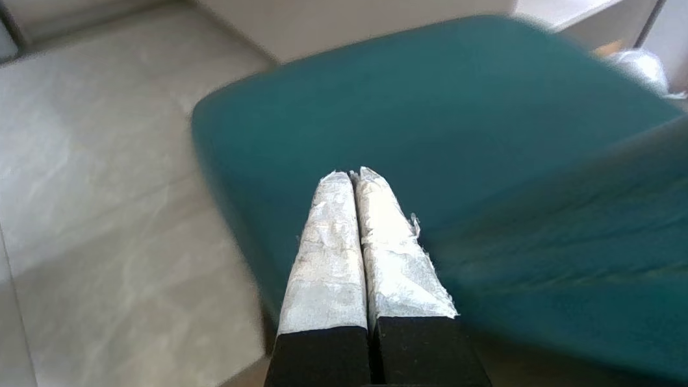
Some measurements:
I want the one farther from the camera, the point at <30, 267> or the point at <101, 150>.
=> the point at <101, 150>
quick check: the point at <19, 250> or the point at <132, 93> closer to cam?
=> the point at <19, 250>
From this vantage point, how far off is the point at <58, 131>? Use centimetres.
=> 135 cm
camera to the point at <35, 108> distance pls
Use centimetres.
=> 142 cm
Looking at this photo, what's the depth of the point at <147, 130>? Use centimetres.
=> 139 cm
